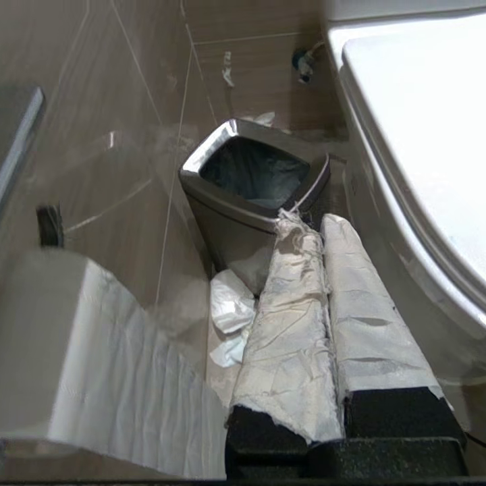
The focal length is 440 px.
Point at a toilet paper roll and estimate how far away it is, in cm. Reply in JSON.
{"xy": [75, 379], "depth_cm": 23.3}
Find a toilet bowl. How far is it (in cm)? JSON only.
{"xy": [255, 173], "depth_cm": 83.1}
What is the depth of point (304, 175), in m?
0.754
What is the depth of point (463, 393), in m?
0.776
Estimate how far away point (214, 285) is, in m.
0.907
